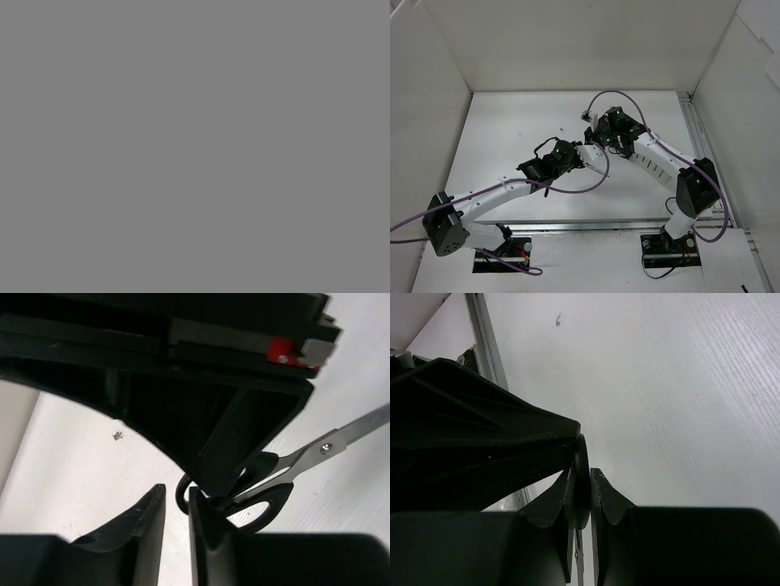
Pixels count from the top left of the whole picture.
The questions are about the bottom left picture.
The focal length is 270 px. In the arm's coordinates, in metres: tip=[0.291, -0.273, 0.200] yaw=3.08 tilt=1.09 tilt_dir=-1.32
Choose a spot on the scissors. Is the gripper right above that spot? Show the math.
Scissors: pixel (325, 448)
Where the gripper would land: (262, 492)
Gap right in the picture: about 0.074 m
Gap up in the picture: about 0.023 m
Picture right, in the arm's axes = (cos(yaw), sin(yaw)) = (cos(3.08), sin(3.08)) = (-0.998, 0.062)
Picture up, in the arm's axes = (-sin(yaw), cos(yaw)) = (-0.062, -0.998)
Move = gap right * picture right + gap up * picture up = 0.074 * (-0.998, 0.062) + 0.023 * (-0.062, -0.998) = (-0.075, -0.018) m
New position = tip + move = (0.291, -0.273) + (-0.075, -0.018) = (0.216, -0.291) m
Length of the move = sqrt((-0.075)^2 + (-0.018)^2) = 0.077 m
Lined up (within 0.02 m)? 0.077 >= 0.02, so no
